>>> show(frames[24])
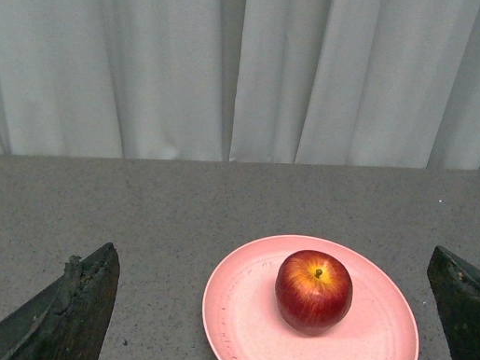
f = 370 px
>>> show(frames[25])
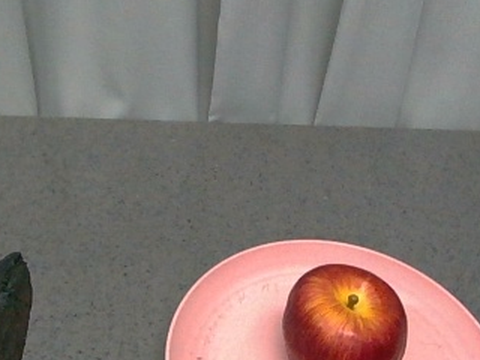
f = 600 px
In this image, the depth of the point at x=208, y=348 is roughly 41.7 cm.
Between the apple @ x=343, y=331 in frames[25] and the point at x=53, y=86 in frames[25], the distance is 46.5 cm.
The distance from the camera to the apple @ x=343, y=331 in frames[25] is 36.3 cm.
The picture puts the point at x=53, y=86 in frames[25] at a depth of 67.8 cm.
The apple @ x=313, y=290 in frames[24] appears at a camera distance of 35.8 cm.
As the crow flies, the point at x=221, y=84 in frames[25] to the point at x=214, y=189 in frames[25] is 14.1 cm.
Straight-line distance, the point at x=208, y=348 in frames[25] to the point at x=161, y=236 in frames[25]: 14.0 cm.
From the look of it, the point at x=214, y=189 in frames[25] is 59.1 cm from the camera.
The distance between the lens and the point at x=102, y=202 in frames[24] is 57.2 cm.
